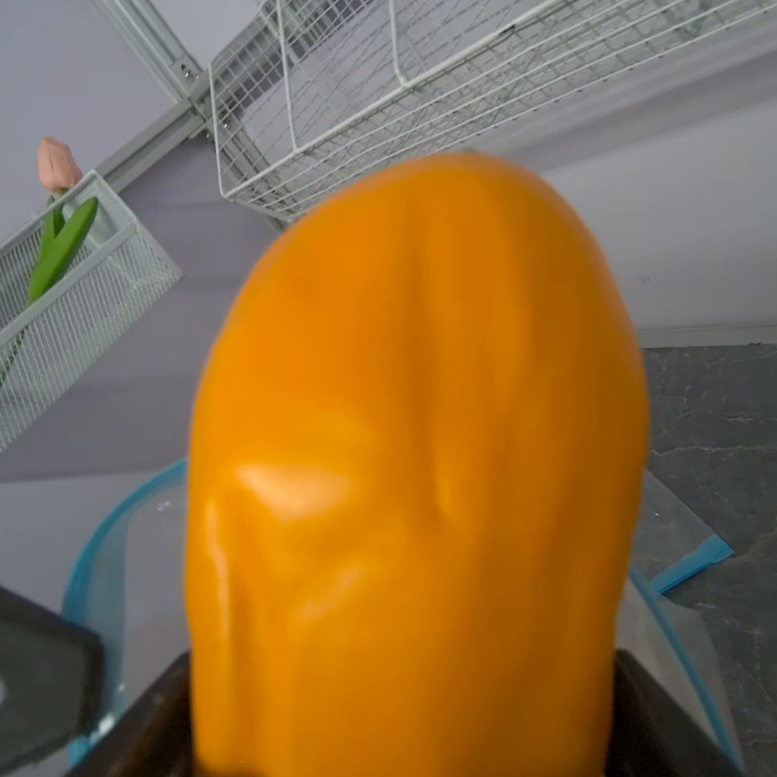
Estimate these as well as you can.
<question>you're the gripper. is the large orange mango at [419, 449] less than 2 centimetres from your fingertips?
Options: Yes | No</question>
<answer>No</answer>
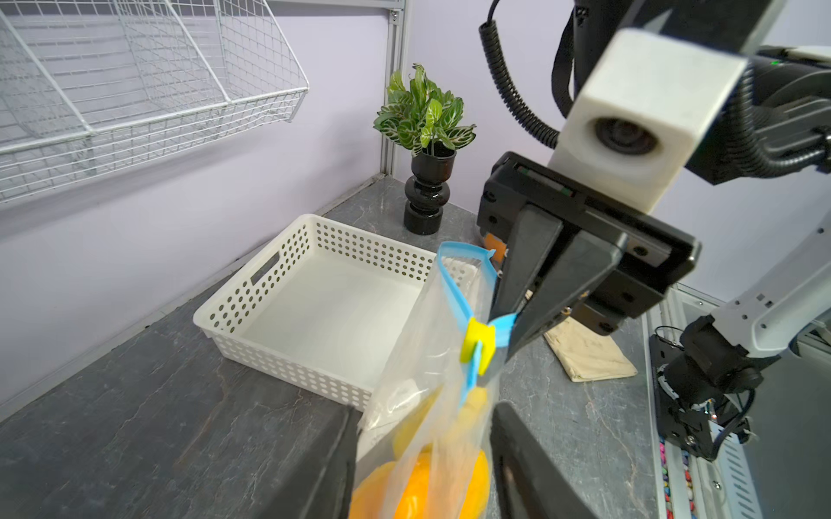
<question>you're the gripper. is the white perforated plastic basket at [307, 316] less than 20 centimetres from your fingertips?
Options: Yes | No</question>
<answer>No</answer>
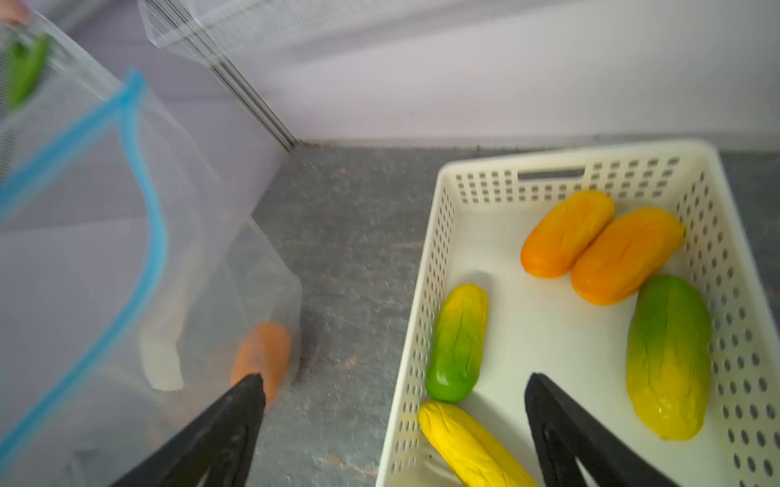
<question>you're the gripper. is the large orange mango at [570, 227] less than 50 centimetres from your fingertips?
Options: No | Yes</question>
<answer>Yes</answer>
